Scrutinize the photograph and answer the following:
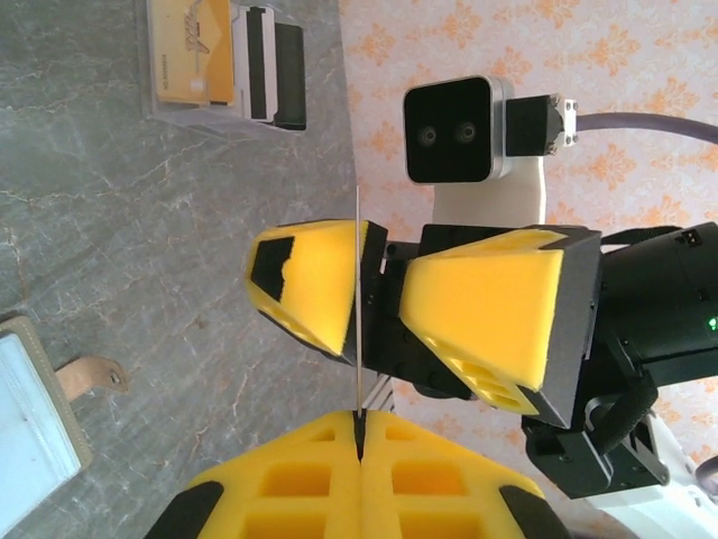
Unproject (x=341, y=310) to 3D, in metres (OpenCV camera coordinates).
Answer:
(-0.005, 0.016, 0.178)

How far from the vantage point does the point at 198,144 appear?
36.7 centimetres

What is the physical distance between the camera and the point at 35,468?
0.788 feet

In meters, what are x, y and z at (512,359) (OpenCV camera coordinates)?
(0.037, 0.021, 0.102)

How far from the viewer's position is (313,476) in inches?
2.78

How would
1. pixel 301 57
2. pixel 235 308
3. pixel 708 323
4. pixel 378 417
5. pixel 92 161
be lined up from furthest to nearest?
pixel 235 308 > pixel 301 57 > pixel 92 161 > pixel 708 323 > pixel 378 417

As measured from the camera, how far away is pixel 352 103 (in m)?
0.69

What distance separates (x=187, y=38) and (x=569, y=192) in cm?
50.6

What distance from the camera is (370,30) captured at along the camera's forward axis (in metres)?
0.66

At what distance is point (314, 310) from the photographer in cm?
16.6

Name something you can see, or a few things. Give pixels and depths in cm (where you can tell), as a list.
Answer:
- thin dark glossy card (359, 314)
- white-and-black card (268, 69): 36.0 cm
- orange-yellow card (192, 51): 32.4 cm

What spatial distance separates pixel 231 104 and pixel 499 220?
0.24m

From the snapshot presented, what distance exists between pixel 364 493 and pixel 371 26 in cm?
71.7

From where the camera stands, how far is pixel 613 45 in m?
0.55

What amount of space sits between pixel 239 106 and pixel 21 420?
0.25 meters

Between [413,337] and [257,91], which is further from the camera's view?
[257,91]

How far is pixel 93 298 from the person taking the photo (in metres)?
0.28

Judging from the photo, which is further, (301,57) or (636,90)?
(636,90)
